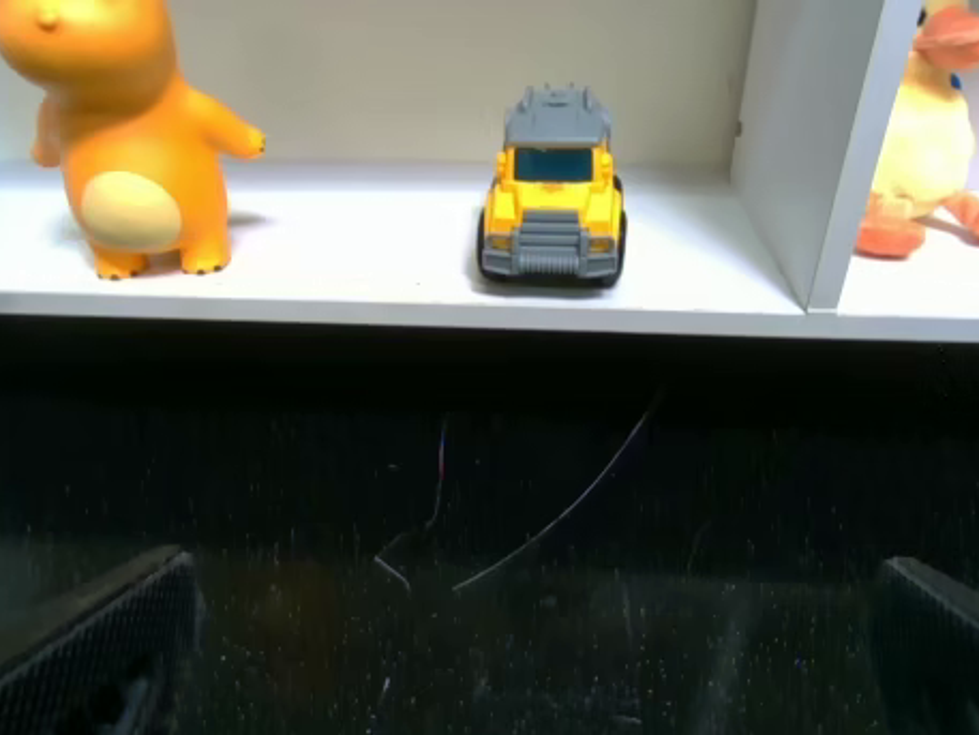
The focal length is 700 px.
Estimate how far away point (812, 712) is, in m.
0.241
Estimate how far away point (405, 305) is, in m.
0.305
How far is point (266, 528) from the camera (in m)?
0.316
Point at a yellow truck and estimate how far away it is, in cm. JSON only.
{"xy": [551, 191], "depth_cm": 28.3}
